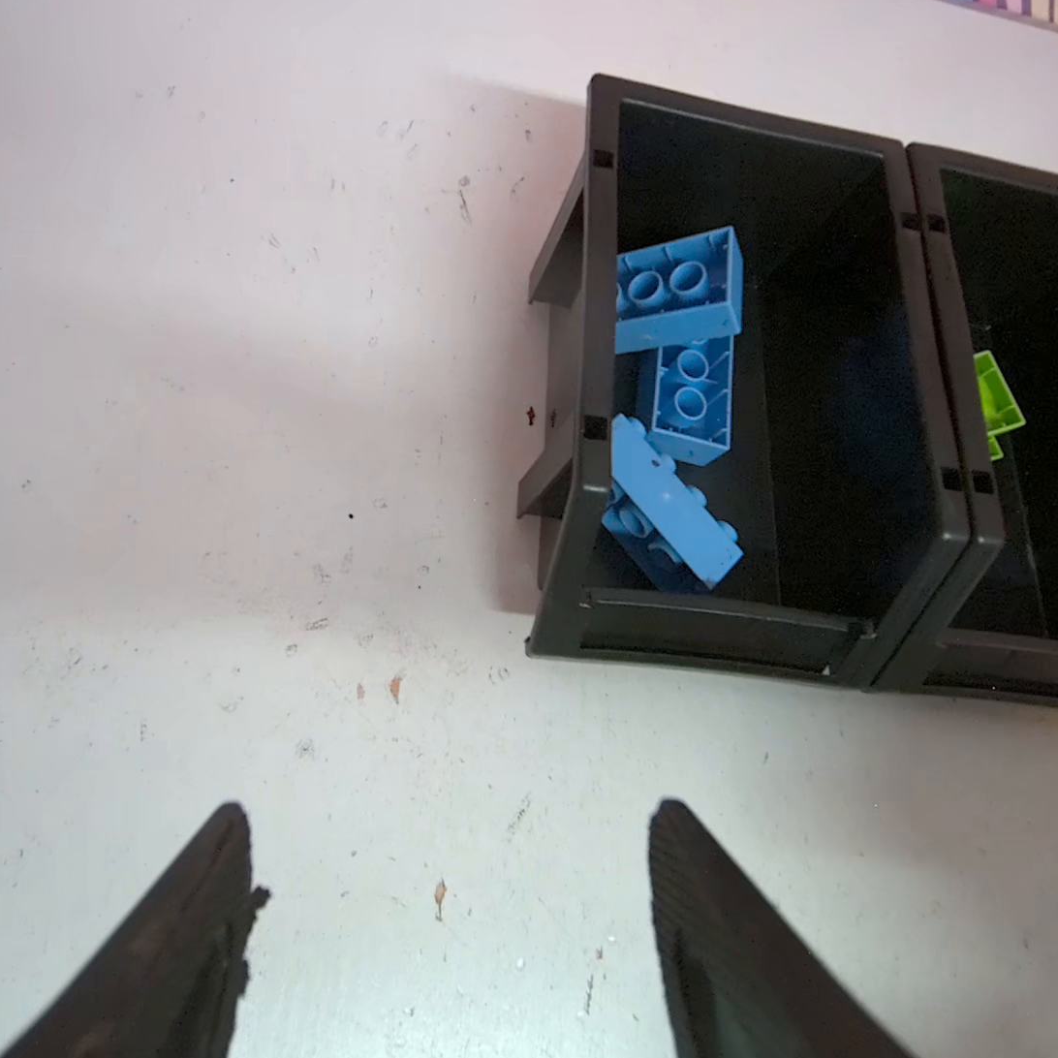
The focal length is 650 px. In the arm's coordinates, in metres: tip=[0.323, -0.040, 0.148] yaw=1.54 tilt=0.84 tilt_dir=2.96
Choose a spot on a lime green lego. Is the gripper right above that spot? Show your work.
Lime green lego: at (1011, 417)
Going straight down, the gripper lands at: (378, 785)
Offset right in the picture ~ 0.252 m
Offset up in the picture ~ 0.128 m
Picture right, in the arm's axes = (cos(yaw), sin(yaw)) = (cos(1.54), sin(1.54)) = (0.031, 1.000)
Picture up, in the arm's axes = (-sin(yaw), cos(yaw)) = (-1.000, 0.031)
Move = offset right * picture right + offset up * picture up = 0.252 * (0.031, 1.000) + 0.128 * (-1.000, 0.031) = (-0.120, 0.256) m
New position = tip + move = (0.323, -0.040) + (-0.120, 0.256) = (0.203, 0.216) m
Distance to move = sqrt((-0.120)**2 + 0.256**2) = 0.283 m
Lined up (within 0.02 m)? 0.283 >= 0.02, so no
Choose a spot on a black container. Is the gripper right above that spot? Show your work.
Black container: at (836, 481)
Going straight down, the gripper lands at: (378, 785)
Offset right in the picture ~ 0.160 m
Offset up in the picture ~ 0.095 m
Picture right, in the arm's axes = (cos(yaw), sin(yaw)) = (cos(1.54), sin(1.54)) = (0.031, 1.000)
Picture up, in the arm's axes = (-sin(yaw), cos(yaw)) = (-1.000, 0.031)
Move = offset right * picture right + offset up * picture up = 0.160 * (0.031, 1.000) + 0.095 * (-1.000, 0.031) = (-0.090, 0.163) m
New position = tip + move = (0.323, -0.040) + (-0.090, 0.163) = (0.233, 0.123) m
Distance to move = sqrt((-0.090)**2 + 0.163**2) = 0.186 m
Lined up (within 0.02 m)? 0.186 >= 0.02, so no
